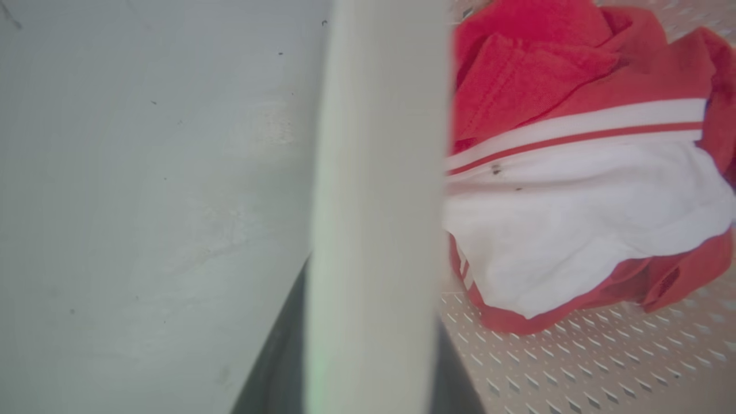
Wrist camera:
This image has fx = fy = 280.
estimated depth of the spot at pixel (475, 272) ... 0.19 m.
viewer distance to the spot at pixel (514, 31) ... 0.15 m.
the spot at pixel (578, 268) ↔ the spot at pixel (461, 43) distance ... 0.15 m.
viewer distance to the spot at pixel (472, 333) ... 0.18 m.
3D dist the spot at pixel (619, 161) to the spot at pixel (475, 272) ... 0.10 m.
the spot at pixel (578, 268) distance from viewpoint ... 0.16 m.
